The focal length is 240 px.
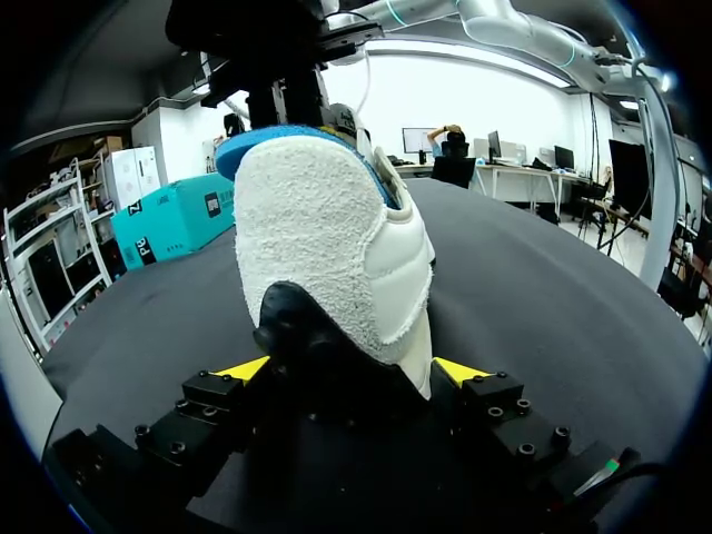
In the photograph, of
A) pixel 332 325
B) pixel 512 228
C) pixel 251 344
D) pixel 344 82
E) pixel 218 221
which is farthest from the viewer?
pixel 344 82

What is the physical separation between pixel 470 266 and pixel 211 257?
38.5 cm

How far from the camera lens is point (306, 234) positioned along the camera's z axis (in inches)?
2.62

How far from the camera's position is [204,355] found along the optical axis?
0.144 metres

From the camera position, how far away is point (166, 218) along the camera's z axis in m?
0.358

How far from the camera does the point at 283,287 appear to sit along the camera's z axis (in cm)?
6.7

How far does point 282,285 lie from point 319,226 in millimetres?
21

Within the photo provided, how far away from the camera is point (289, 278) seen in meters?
0.069

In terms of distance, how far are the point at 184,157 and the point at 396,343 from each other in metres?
4.141

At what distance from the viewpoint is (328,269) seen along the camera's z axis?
0.223 feet

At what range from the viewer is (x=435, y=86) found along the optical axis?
2.379 metres

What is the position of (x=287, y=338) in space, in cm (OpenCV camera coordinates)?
(-2.1, 2.1, 7.1)

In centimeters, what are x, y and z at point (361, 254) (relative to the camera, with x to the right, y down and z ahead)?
(0.2, -0.5, 6.9)

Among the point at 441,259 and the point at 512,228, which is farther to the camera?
the point at 512,228

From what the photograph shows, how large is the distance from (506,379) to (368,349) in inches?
2.07

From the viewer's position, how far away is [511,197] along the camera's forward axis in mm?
3079

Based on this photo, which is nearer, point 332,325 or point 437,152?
point 332,325

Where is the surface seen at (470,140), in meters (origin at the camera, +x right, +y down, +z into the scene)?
(1.693, -1.933, 2.744)

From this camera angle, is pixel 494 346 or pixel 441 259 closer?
pixel 494 346

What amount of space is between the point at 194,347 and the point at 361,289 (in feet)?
0.543

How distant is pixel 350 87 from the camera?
2431 millimetres

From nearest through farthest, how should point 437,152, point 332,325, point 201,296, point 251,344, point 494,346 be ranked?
point 332,325, point 494,346, point 251,344, point 201,296, point 437,152

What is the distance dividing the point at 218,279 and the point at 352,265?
262mm
